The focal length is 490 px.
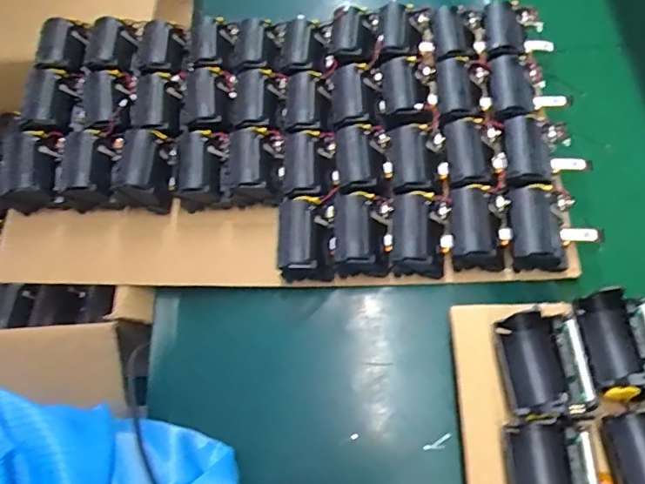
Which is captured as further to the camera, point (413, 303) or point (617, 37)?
point (617, 37)

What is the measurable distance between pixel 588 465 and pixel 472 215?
0.654 feet

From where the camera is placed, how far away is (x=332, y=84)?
0.492m

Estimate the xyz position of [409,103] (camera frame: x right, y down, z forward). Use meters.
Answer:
(0.083, -0.133, 0.473)

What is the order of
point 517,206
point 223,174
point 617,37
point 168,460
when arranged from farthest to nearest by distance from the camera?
point 617,37, point 223,174, point 517,206, point 168,460

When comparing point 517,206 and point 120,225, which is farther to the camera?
point 120,225

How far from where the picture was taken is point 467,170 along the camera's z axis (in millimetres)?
431

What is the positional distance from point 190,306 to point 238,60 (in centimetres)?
25.7

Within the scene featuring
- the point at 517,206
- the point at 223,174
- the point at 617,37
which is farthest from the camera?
the point at 617,37

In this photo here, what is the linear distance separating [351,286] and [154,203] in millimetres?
197

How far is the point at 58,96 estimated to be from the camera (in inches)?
19.28

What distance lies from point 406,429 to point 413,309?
99 millimetres

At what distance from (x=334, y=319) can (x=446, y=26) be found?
31.2cm

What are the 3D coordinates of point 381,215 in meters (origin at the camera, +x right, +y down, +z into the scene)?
(0.053, -0.024, 0.440)

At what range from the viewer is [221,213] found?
0.473 m

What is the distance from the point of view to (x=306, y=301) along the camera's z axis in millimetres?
450

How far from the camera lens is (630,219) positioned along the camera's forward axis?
0.435 metres

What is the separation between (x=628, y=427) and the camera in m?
0.333

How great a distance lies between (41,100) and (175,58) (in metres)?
0.138

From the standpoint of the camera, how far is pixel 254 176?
0.440 m

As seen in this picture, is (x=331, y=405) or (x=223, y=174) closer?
(x=331, y=405)

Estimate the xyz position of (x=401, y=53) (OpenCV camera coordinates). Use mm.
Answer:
(80, -189, 497)

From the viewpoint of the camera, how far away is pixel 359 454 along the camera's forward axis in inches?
15.77
